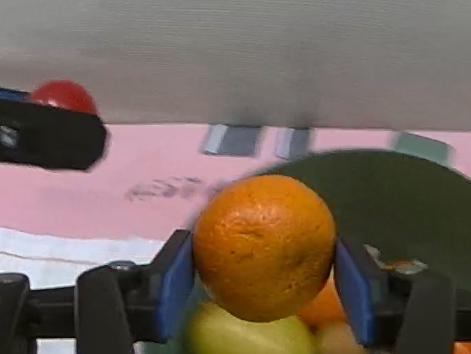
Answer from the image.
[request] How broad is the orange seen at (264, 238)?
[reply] Roughly 3.8 cm.
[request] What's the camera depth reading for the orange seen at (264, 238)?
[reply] 12.5 cm.
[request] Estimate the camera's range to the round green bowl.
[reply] It's about 28.2 cm away.
